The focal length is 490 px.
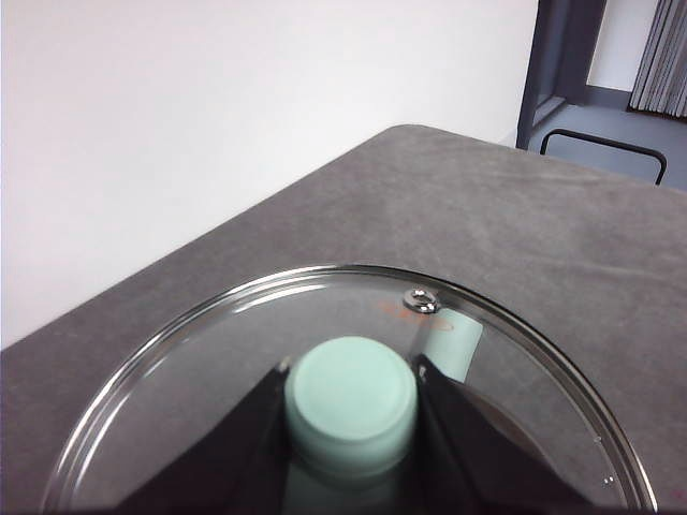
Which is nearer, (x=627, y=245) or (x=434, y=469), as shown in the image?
(x=434, y=469)

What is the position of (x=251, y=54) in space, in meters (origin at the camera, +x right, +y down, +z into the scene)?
(-0.116, -0.236, 0.566)

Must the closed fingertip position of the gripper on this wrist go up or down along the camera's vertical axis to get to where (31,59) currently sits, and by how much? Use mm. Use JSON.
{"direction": "up", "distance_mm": 191}

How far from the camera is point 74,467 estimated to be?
0.14 meters

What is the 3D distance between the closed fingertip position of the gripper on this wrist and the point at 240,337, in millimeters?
71

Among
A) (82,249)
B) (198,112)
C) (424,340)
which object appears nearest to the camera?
(424,340)

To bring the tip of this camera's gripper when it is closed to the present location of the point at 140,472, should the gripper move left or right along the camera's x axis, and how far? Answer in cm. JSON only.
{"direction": "left", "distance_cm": 6.4}

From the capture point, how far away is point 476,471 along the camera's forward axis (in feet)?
0.24

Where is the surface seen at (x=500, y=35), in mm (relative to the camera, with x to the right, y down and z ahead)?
(327, -489, 1077)

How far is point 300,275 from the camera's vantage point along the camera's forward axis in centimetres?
19.3

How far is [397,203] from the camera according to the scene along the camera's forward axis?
2.153ft

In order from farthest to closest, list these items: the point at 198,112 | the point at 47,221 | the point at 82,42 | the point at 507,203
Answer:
1. the point at 507,203
2. the point at 198,112
3. the point at 47,221
4. the point at 82,42

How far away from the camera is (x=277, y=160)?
663mm

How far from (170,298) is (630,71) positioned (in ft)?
10.22

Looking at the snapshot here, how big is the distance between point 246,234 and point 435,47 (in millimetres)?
526

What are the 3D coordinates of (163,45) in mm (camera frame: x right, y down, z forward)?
(-184, -208, 479)

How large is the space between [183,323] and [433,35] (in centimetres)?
82.2

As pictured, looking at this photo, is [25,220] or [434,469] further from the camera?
[25,220]

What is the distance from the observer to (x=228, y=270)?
0.55 metres

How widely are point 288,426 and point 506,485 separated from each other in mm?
43

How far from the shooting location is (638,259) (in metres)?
0.55

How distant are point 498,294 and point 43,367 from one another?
44.0 centimetres

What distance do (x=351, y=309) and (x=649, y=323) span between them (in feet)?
1.34

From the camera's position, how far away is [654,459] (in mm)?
361

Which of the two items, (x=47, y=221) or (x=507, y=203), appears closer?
(x=47, y=221)

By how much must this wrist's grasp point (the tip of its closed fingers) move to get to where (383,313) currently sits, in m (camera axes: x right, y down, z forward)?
(0.011, -0.008, 0.062)

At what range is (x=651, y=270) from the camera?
1.749 feet
